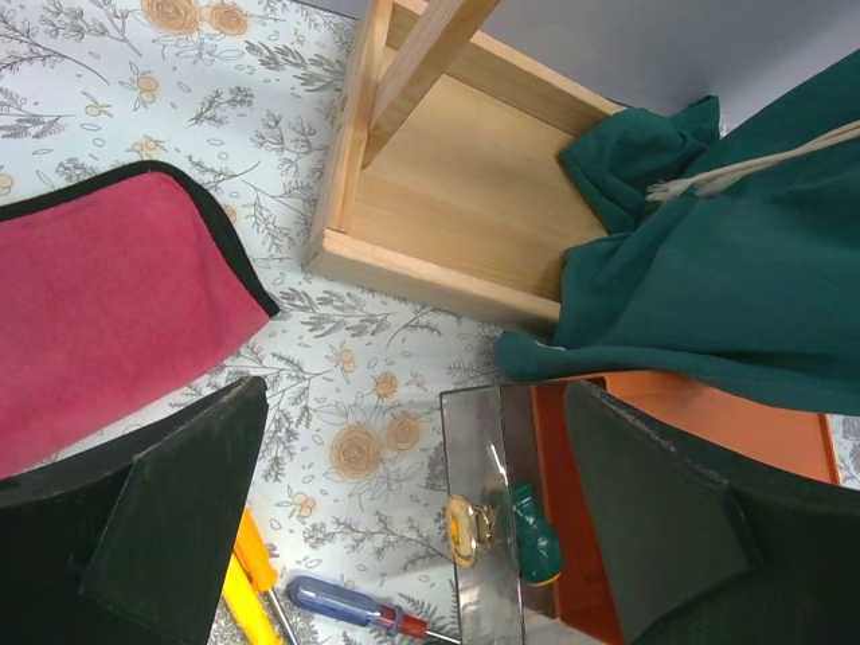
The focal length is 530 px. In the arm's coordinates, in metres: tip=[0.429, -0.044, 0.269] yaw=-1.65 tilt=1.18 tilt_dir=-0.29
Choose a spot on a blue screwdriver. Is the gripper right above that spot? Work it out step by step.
Blue screwdriver: pixel (327, 598)
Spot straight below the gripper: (254, 433)
Error right in the picture ~ 0.054 m
Error up in the picture ~ -0.107 m
Picture right, in the arm's axes = (cos(yaw), sin(yaw)) = (cos(-1.65), sin(-1.65)) = (-0.079, -0.997)
Picture up, in the arm's axes = (-sin(yaw), cos(yaw)) = (0.997, -0.079)
Move = error right * picture right + error up * picture up = 0.054 * (-0.079, -0.997) + (-0.107) * (0.997, -0.079) = (-0.111, -0.045) m
Target = tip + move = (0.429, -0.044) + (-0.111, -0.045) = (0.318, -0.089) m
Distance to move = sqrt((-0.111)**2 + (-0.045)**2) = 0.120 m
Lined up (within 0.02 m)? 0.120 >= 0.02, so no
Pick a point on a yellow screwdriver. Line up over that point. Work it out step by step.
Yellow screwdriver: pixel (251, 554)
Spot straight below the gripper: (254, 433)
Error right in the picture ~ 0.002 m
Error up in the picture ~ -0.077 m
Picture right, in the arm's axes = (cos(yaw), sin(yaw)) = (cos(-1.65), sin(-1.65)) = (-0.079, -0.997)
Picture up, in the arm's axes = (-sin(yaw), cos(yaw)) = (0.997, -0.079)
Move = error right * picture right + error up * picture up = 0.002 * (-0.079, -0.997) + (-0.077) * (0.997, -0.079) = (-0.077, 0.004) m
Target = tip + move = (0.429, -0.044) + (-0.077, 0.004) = (0.352, -0.040) m
Distance to move = sqrt((-0.077)**2 + 0.004**2) = 0.077 m
Already lined up (within 0.02 m)? 0.077 >= 0.02, so no
